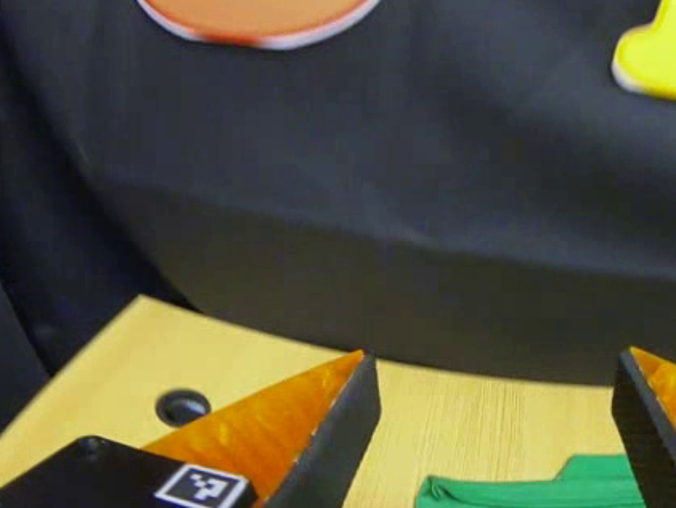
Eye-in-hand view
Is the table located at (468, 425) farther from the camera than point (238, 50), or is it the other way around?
The table located at (468, 425) is the more distant one.
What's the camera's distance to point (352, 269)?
It's about 43.7 centimeters away.
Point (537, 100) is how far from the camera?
31.3 centimeters.
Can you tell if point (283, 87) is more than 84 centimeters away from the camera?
No.
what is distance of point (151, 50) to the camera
About 39.3 centimeters from the camera.
